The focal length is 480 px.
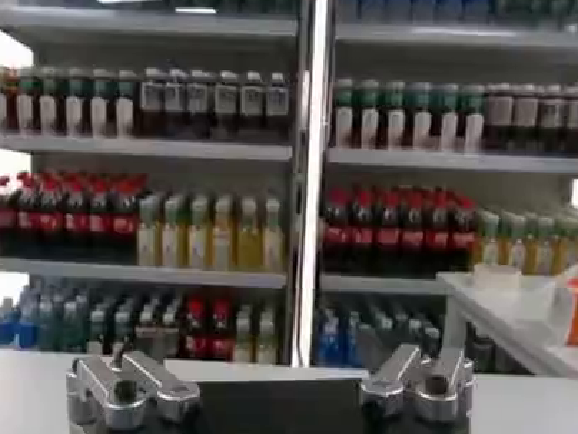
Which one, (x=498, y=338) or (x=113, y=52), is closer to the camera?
(x=498, y=338)

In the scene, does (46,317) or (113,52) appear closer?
(46,317)

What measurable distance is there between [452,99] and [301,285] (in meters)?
0.671

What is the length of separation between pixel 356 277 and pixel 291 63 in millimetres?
733

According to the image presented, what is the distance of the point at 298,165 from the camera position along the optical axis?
121.6 cm

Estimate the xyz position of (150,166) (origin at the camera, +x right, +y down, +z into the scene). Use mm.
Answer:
(-483, -173, 1628)

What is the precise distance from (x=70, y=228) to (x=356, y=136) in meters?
0.862

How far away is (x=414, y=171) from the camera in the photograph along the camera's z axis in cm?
167.3

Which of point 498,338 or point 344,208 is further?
point 344,208

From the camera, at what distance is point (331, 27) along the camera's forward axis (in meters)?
1.195

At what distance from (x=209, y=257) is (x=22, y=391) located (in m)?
0.869

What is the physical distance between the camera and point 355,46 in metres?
1.463

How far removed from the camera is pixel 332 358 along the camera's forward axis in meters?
1.356

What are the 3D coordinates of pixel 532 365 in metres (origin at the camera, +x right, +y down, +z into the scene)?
(0.409, 0.251, 0.813)

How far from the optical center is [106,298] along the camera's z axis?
1475 millimetres

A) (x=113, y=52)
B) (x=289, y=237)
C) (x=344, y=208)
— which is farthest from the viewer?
(x=113, y=52)

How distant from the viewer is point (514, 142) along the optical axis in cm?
141.6

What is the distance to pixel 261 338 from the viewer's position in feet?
4.492

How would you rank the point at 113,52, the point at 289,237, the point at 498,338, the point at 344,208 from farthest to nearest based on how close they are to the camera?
the point at 113,52 > the point at 344,208 > the point at 289,237 > the point at 498,338

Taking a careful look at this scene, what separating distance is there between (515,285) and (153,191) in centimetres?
105.7

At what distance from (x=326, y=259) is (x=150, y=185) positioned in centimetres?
69.0

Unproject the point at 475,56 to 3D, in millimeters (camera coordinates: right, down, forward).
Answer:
(570, -490, 1520)

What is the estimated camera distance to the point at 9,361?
1.815ft
